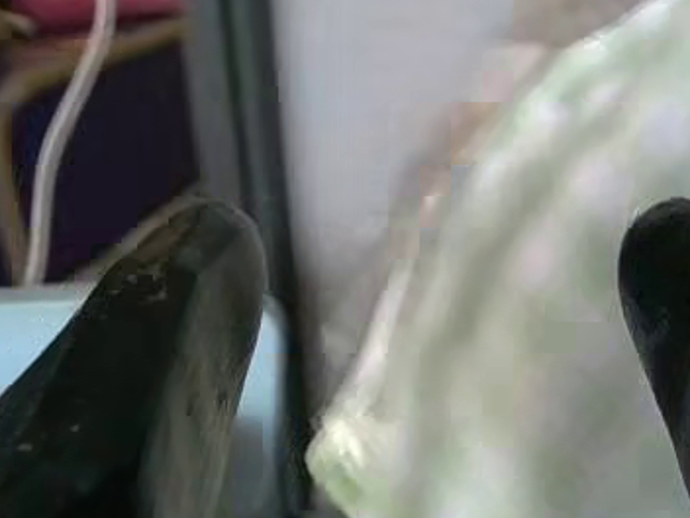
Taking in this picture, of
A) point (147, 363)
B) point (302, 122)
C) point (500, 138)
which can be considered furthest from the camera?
point (302, 122)

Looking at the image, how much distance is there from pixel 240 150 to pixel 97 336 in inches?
30.41

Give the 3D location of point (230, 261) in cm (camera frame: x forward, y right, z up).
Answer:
(9.1, -1.3, 0.0)

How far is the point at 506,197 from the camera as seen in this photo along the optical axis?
197 millimetres

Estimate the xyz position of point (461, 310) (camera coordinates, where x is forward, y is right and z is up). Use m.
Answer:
(0.205, 0.030, -0.013)

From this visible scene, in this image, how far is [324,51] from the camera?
79.0cm

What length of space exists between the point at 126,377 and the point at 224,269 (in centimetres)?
2.3

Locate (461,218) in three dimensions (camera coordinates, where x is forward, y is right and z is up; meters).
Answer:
(0.203, 0.030, 0.010)

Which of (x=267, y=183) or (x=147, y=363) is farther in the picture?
(x=267, y=183)

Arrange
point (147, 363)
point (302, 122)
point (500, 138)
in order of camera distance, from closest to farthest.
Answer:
point (147, 363) < point (500, 138) < point (302, 122)

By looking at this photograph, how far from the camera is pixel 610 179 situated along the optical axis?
0.181 meters

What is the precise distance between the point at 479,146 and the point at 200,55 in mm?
626

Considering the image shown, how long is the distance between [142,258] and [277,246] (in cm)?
80.7

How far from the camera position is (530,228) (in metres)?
0.194

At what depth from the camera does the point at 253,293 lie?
0.348 feet

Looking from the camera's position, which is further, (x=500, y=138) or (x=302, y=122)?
(x=302, y=122)

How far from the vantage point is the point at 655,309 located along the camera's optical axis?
0.094m

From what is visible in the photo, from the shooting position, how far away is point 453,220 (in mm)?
205

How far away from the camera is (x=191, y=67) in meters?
0.791

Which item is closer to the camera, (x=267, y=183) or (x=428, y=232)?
(x=428, y=232)

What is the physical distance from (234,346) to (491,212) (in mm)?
118

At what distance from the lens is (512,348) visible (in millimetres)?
196

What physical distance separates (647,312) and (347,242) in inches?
31.11
